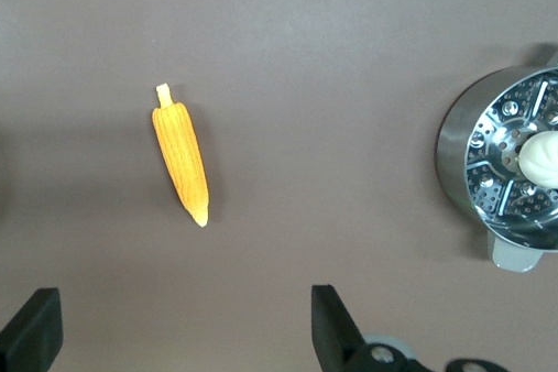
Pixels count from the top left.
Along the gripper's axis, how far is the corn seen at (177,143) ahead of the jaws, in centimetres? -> 42.0 centimetres.
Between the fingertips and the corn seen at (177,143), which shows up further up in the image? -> The corn seen at (177,143).
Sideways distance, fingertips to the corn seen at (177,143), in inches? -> 1.5 inches left.
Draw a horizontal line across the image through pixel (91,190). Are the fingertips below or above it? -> Below.
